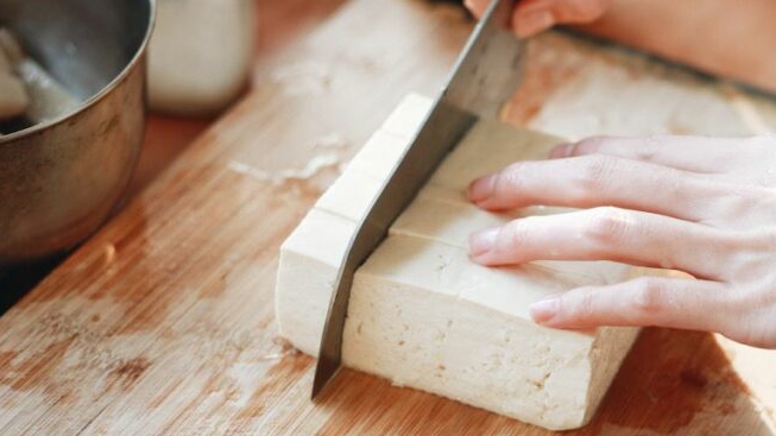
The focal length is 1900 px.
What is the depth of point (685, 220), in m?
0.685
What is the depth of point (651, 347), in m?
0.749
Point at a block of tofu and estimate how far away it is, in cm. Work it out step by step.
Position in the image: (447, 288)
Edges: (321, 198), (600, 397)
Size in the image = sqrt((600 - 321)^2 + (397 - 198)^2) = 343 px
Real size ≈ 12.8 cm
Distance = focal length * real size / size in the image = 1900 * 12.8 / 343 = 70.9 cm
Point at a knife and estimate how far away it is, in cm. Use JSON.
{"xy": [445, 127], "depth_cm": 74.5}
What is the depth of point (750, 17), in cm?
95.6
